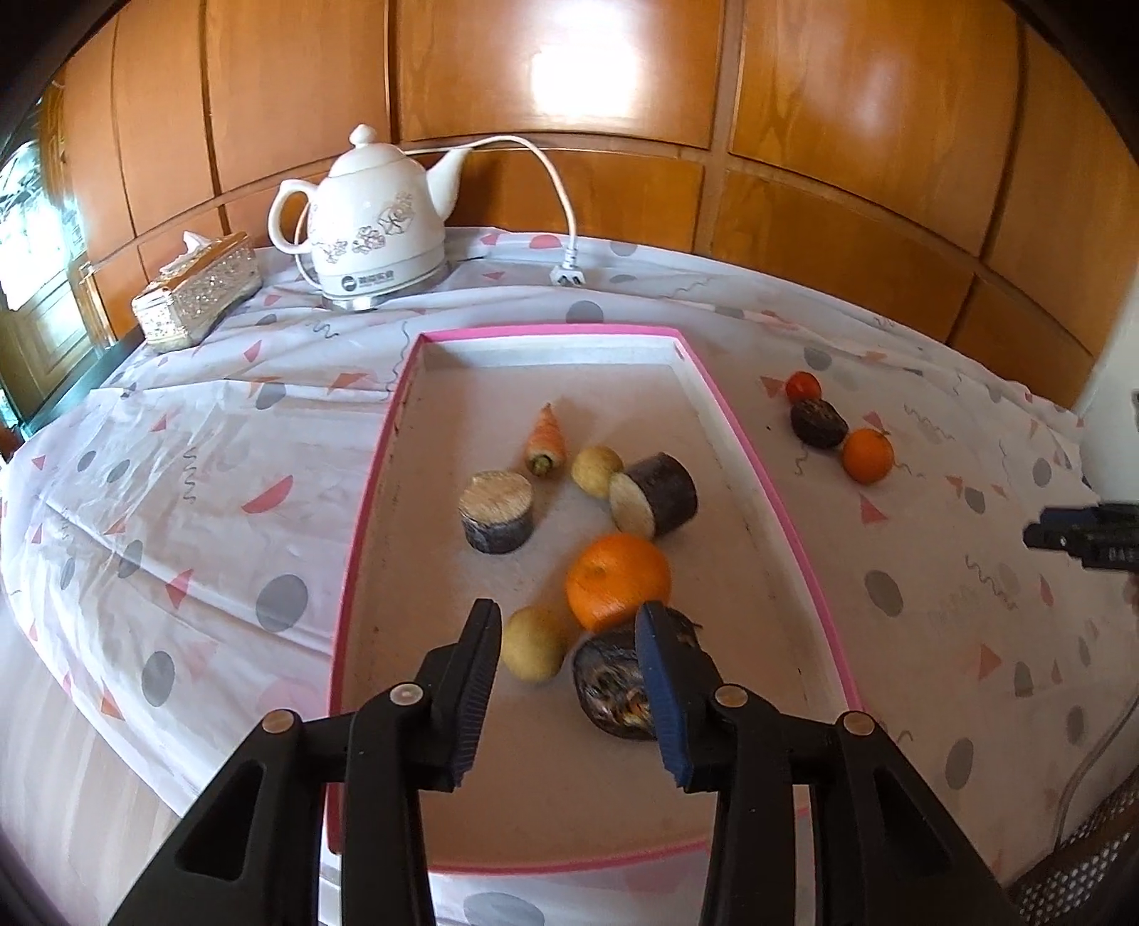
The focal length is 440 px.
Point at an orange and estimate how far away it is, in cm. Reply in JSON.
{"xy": [618, 581], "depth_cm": 15.2}
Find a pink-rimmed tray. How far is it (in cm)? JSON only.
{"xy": [371, 499], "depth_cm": 18.3}
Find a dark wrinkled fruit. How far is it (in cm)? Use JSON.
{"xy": [613, 684], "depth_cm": 13.1}
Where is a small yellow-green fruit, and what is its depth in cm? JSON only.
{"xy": [532, 645], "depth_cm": 14.7}
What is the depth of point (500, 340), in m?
0.286
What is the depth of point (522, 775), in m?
0.133
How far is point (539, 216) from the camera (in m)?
0.440
